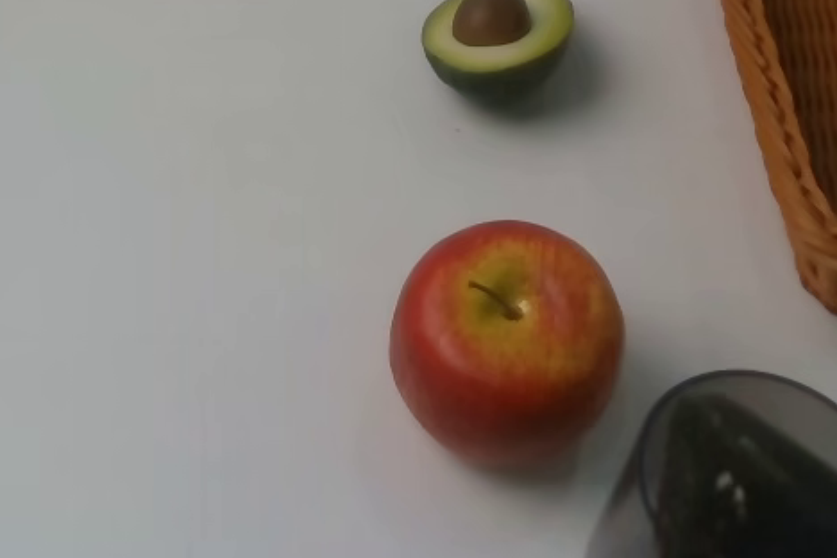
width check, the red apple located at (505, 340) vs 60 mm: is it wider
yes
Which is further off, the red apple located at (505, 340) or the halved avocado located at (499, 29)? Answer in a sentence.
Ranking the red apple located at (505, 340) and the halved avocado located at (499, 29) by depth, the farther comes out as the halved avocado.
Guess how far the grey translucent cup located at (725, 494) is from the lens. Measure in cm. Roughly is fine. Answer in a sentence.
The camera sees the grey translucent cup located at (725, 494) at a depth of 10 cm.
